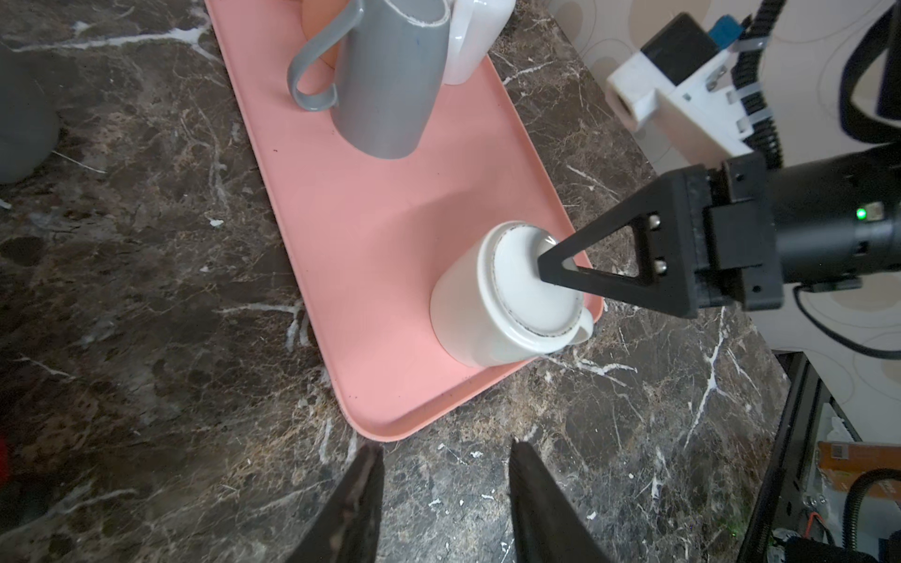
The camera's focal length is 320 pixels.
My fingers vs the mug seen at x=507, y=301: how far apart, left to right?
3.8cm to the right or so.

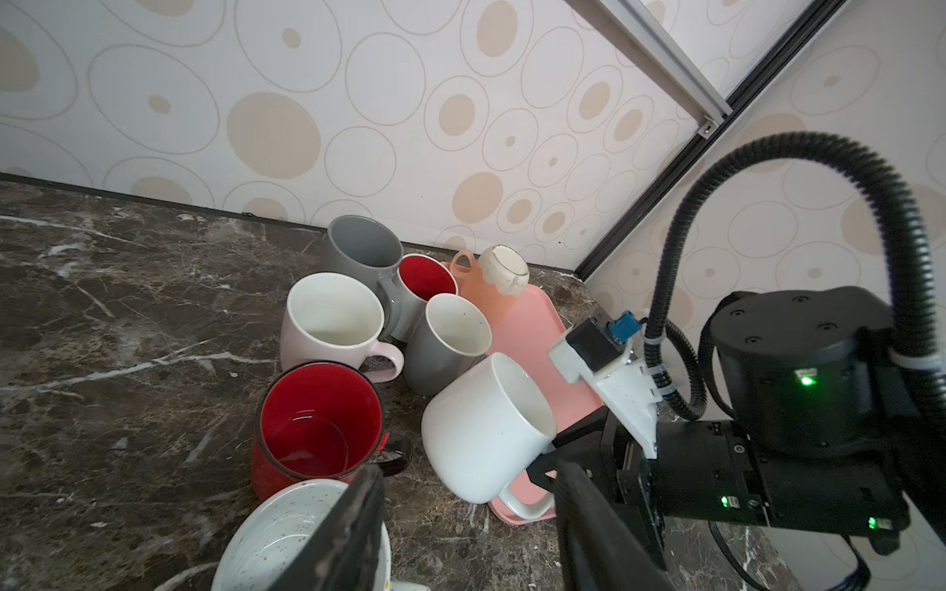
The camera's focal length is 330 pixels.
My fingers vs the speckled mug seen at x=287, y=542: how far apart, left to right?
11.6cm to the left or so.

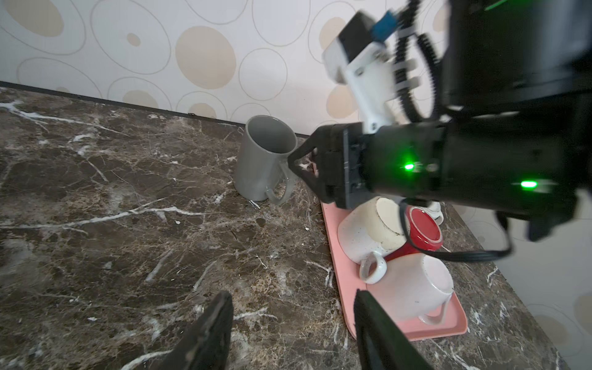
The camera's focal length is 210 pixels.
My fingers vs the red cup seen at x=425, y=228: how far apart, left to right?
23.5cm to the right or so.

